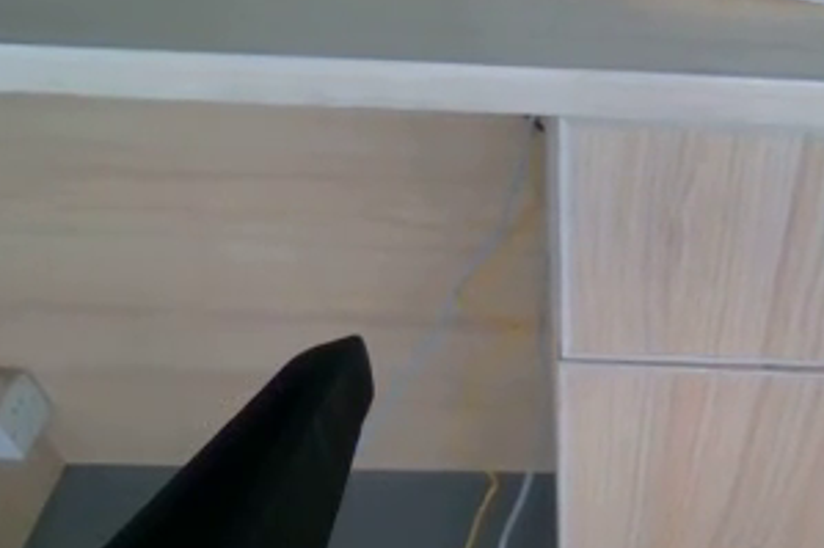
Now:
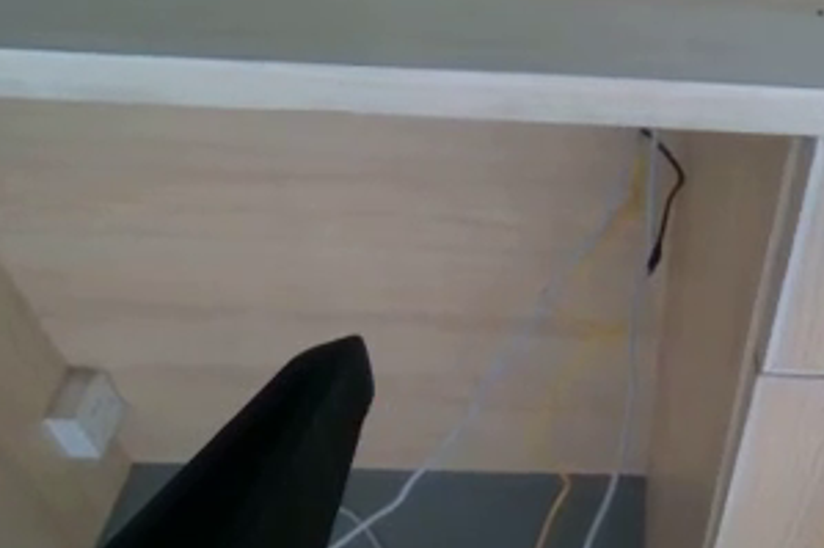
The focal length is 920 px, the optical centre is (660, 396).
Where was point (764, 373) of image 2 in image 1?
[564, 358]
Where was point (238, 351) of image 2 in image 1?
[160, 350]
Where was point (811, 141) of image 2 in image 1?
[555, 121]
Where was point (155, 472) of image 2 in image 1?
[94, 473]
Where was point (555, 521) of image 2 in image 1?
[483, 519]
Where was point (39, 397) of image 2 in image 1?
out of view
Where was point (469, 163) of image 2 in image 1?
[374, 160]
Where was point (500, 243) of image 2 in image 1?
[411, 240]
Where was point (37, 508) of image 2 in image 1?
out of view
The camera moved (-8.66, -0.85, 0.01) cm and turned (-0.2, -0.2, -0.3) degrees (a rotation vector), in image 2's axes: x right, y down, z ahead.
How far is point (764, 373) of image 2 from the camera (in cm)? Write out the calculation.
Match in image 1: (564, 358)
Lens distortion: small
With the camera's turn undone = (564, 358) rotated by (0.2, 0.2, 0.3) degrees = (567, 354)
Shift in x = 567 - 764 = -197 px
Pixels from centre = 567 - 660 = -93 px
Depth = (focal length * move right - pixels from centre * move ahead) / shift = (920 * (-8.66) - (-93) * 0.01) / (-197) = (-7967.2 - (-0.93)) / (-197) = -7966.27 / (-197) = 40.4 cm
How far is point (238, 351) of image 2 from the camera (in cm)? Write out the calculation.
Match in image 1: (160, 350)
Lens distortion: small
With the camera's turn undone = (160, 350) rotated by (0.2, 0.2, 0.3) degrees = (164, 344)
Shift in x = 164 - 238 = -74 px
Pixels from centre = 164 - 660 = -496 px
Depth = (focal length * move right - pixels from centre * move ahead) / shift = (920 * (-8.66) - (-496) * 0.01) / (-74) = (-7967.2 - (-4.96)) / (-74) = -7962.24 / (-74) = 107.6 cm
